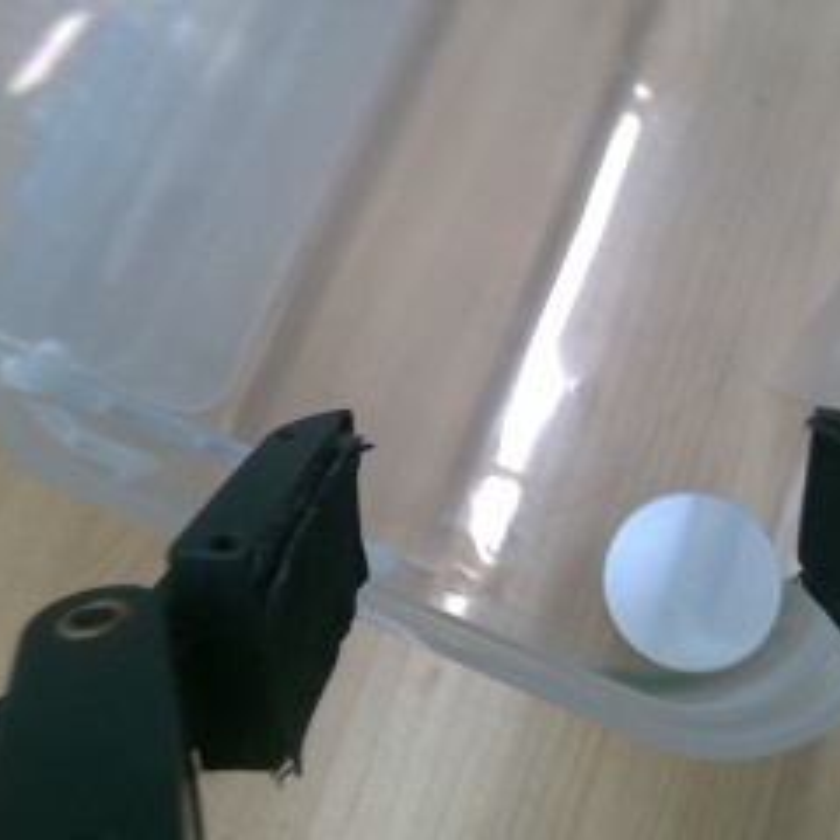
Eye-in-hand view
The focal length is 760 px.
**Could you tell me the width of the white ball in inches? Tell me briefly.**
roughly 2.0 in

